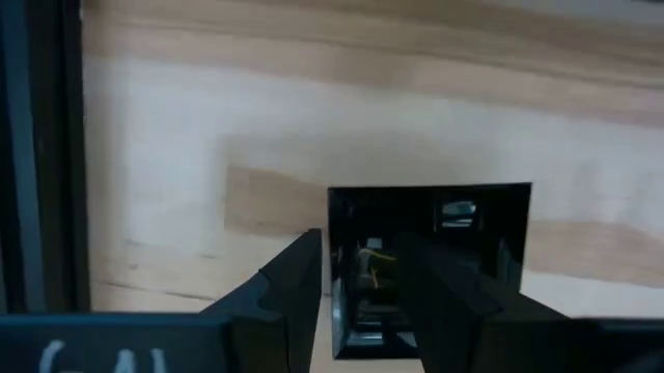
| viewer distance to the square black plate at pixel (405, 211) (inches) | 4.5 |
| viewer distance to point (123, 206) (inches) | 5.0 |
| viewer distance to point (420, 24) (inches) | 4.5 |
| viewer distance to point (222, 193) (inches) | 5.0 |
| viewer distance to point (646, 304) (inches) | 5.3 |
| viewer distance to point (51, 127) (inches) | 4.6 |
